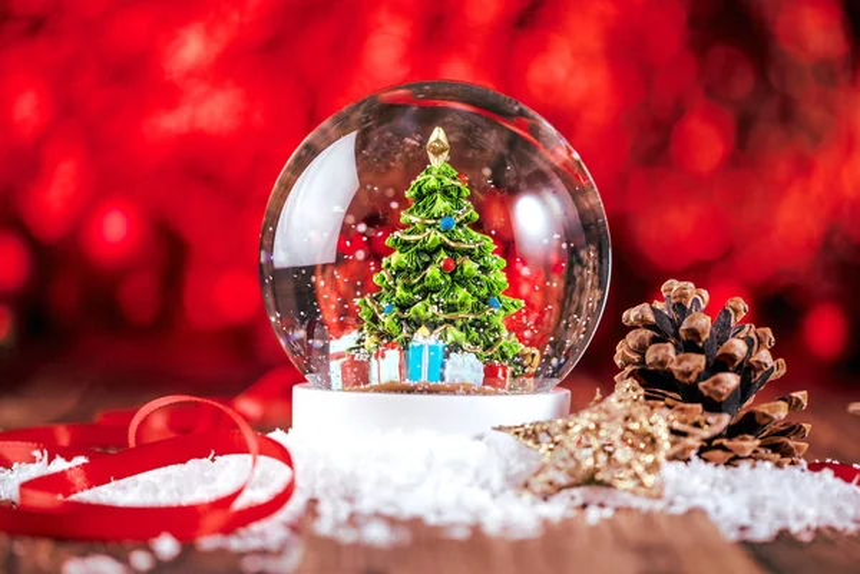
- the miniature christmas tree camera distance: 47 cm
- range the white globe base located at [419, 409] to the white gift box located at [338, 358]: 4 cm
- the pine cone observed depth: 43 cm
- the snow globe located at [433, 263] camera depth: 47 cm
